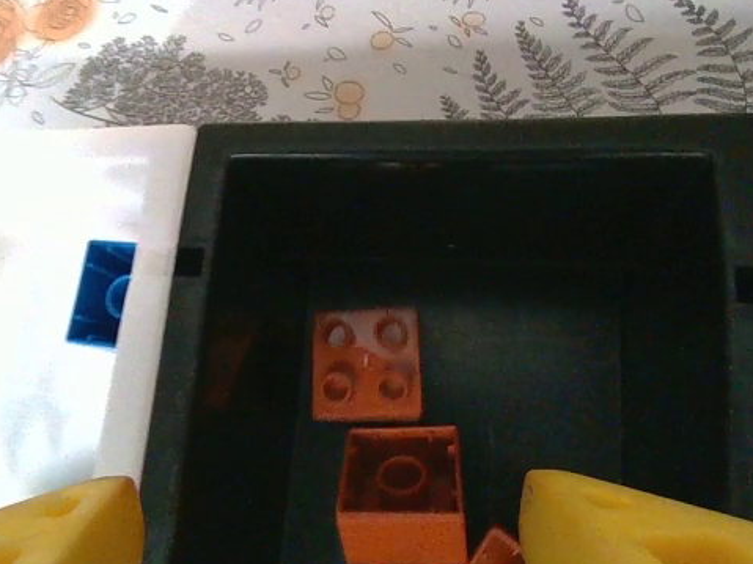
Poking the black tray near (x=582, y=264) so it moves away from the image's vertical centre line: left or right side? Left
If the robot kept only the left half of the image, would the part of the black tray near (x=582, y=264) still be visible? No
